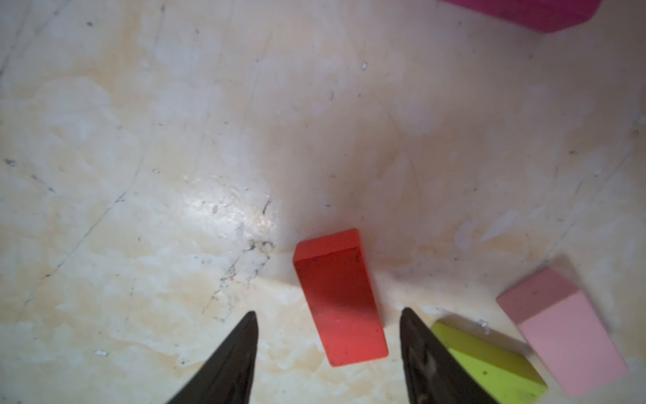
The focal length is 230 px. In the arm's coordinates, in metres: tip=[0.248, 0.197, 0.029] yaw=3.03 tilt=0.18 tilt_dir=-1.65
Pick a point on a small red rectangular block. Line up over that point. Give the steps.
Small red rectangular block: at (339, 297)
Spot straight below the gripper: (325, 313)
Error right in the picture ≈ 0.006 m
Error up in the picture ≈ 0.009 m
Picture right, in the arm's axes = (cos(yaw), sin(yaw)) = (cos(3.03), sin(3.03)) = (-0.994, 0.111)
Picture up, in the arm's axes = (-sin(yaw), cos(yaw)) = (-0.111, -0.994)
Move = error right × picture right + error up × picture up = 0.006 × (-0.994, 0.111) + 0.009 × (-0.111, -0.994) = (-0.007, -0.008) m
New position = tip + move = (0.248, 0.197) + (-0.007, -0.008) = (0.241, 0.189) m
Distance to move = √((-0.007)² + (-0.008)²) = 0.011 m
Lined up to begin with (within 0.02 m)? 0.011 < 0.02, so yes
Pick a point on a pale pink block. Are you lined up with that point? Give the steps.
Pale pink block: at (559, 332)
Spot straight below the gripper: (325, 313)
Error right in the picture ≈ 0.110 m
Error up in the picture ≈ -0.010 m
Picture right, in the arm's axes = (cos(yaw), sin(yaw)) = (cos(3.03), sin(3.03)) = (-0.994, 0.111)
Picture up, in the arm's axes = (-sin(yaw), cos(yaw)) = (-0.111, -0.994)
Move = error right × picture right + error up × picture up = 0.110 × (-0.994, 0.111) + (-0.010) × (-0.111, -0.994) = (-0.108, 0.022) m
New position = tip + move = (0.248, 0.197) + (-0.108, 0.022) = (0.140, 0.219) m
Distance to move = √((-0.108)² + 0.022²) = 0.110 m
Lined up (within 0.02 m)? 0.110 ≥ 0.02, so no
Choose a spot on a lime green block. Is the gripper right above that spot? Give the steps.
Lime green block: at (489, 367)
Spot straight below the gripper: (325, 313)
Error right in the picture ≈ 0.083 m
Error up in the picture ≈ -0.032 m
Picture right, in the arm's axes = (cos(yaw), sin(yaw)) = (cos(3.03), sin(3.03)) = (-0.994, 0.111)
Picture up, in the arm's axes = (-sin(yaw), cos(yaw)) = (-0.111, -0.994)
Move = error right × picture right + error up × picture up = 0.083 × (-0.994, 0.111) + (-0.032) × (-0.111, -0.994) = (-0.079, 0.041) m
New position = tip + move = (0.248, 0.197) + (-0.079, 0.041) = (0.169, 0.238) m
Distance to move = √((-0.079)² + 0.041²) = 0.089 m
Lined up (within 0.02 m)? 0.089 ≥ 0.02, so no
